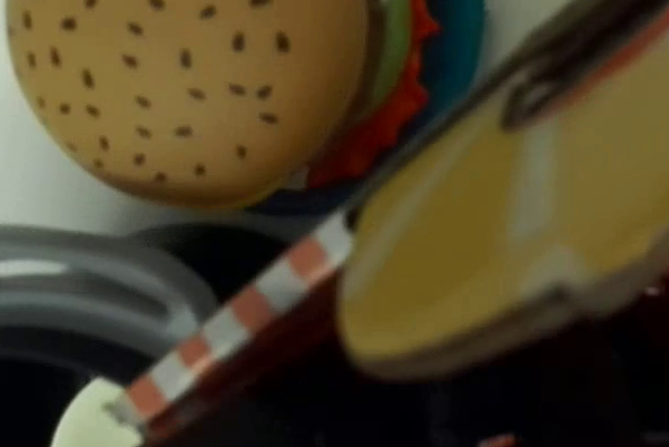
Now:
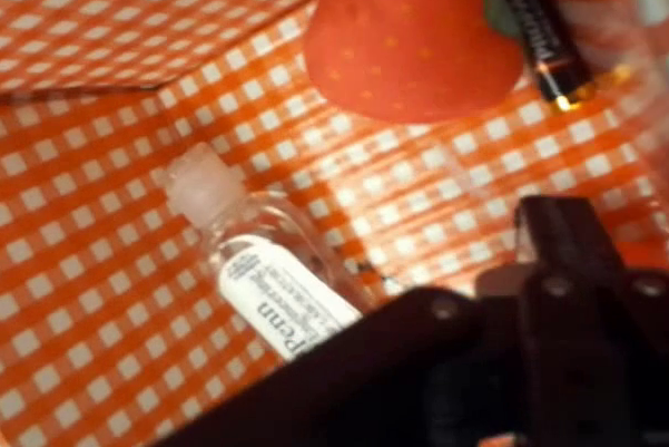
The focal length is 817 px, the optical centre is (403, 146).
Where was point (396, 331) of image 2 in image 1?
on the gripper
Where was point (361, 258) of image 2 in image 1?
out of view
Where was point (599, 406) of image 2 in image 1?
on the gripper
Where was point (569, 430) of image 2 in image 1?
on the gripper
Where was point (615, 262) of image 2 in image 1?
on the gripper
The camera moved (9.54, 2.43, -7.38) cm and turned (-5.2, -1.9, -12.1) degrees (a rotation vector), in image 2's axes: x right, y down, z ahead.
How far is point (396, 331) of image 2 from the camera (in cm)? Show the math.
Same point in image 1: it moves with the camera, so can't triangulate
Estimated depth ≈ 11.4 cm
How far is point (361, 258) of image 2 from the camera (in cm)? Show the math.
Same point in image 1: out of view, so can't triangulate
Estimated depth ≈ 26.0 cm
